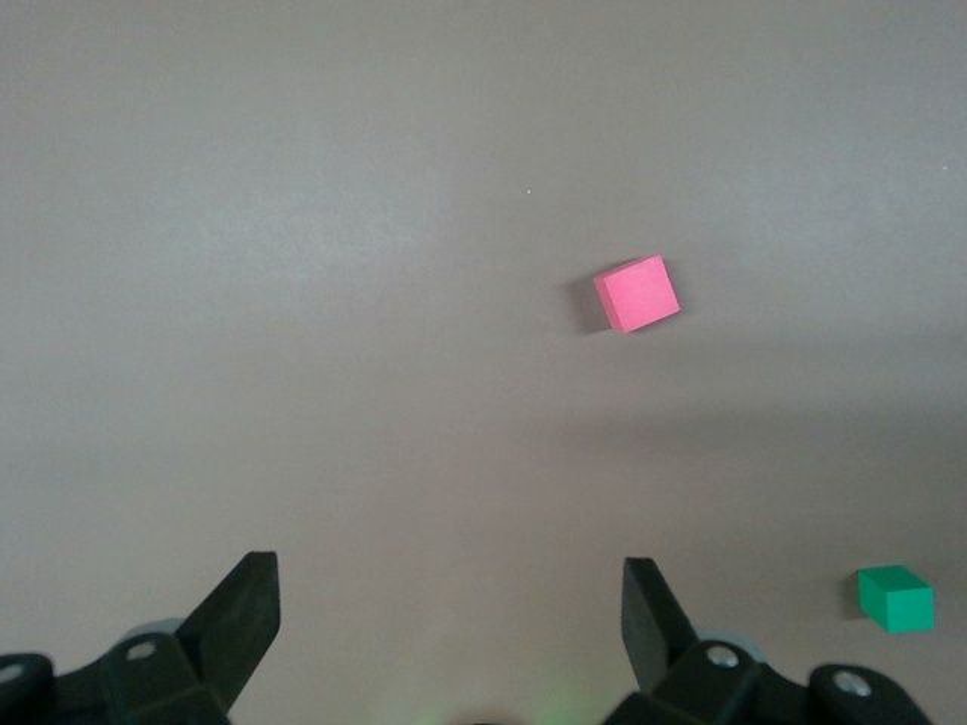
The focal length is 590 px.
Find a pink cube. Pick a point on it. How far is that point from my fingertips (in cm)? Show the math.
Where the fingertips would meet: at (451, 590), depth ≈ 16.4 cm
Pink cube: at (636, 290), depth ≈ 57.3 cm
Forward = object depth − fingertip depth = 57.3 − 16.4 = 40.9 cm
Right of the fingertips ≈ 15.6 cm
Down from the fingertips ≈ -13.9 cm
Distance = √(forward² + right² + down²) = √(40.9² + 15.6² + (-13.9)²) = 45.9 cm
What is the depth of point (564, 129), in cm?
60.7
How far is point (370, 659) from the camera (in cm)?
70.6
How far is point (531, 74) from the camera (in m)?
0.599
